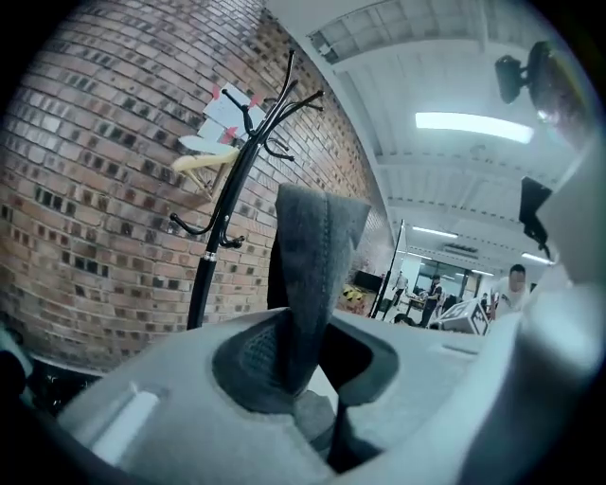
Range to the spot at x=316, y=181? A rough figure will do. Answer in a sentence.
The spot at x=316, y=181 is at a depth of 101 centimetres.
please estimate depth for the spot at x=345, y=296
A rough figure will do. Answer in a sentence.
In this image, the depth of the spot at x=345, y=296 is roughly 158 centimetres.
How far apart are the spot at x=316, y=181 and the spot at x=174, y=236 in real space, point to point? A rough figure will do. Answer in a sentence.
A straight line from the spot at x=316, y=181 to the spot at x=174, y=236 would be 93 centimetres long.
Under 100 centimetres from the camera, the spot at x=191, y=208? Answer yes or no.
yes
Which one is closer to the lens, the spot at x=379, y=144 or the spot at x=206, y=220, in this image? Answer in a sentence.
Checking the spot at x=379, y=144 against the spot at x=206, y=220, the one with less depth is the spot at x=206, y=220.
